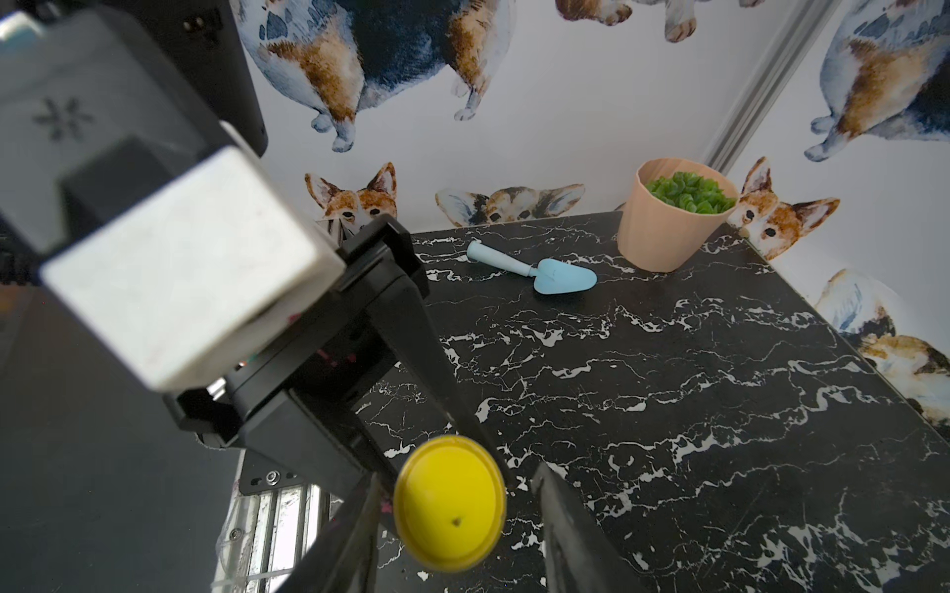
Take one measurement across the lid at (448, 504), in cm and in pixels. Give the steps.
True size ≈ 2.9 cm
Edge pixels: (393, 504), (506, 504)
Size in pixels = 506 − 393 = 113 px
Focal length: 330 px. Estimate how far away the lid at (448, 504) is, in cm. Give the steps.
Depth = focal length × true size ÷ size in pixels = 330 × 2.9 ÷ 113 = 8.5 cm
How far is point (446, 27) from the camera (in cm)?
41.8
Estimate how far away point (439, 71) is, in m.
0.451
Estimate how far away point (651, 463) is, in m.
0.363
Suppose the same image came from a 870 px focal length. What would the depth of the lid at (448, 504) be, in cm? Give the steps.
Depth = focal length × true size ÷ size in pixels = 870 × 2.9 ÷ 113 = 22.3 cm
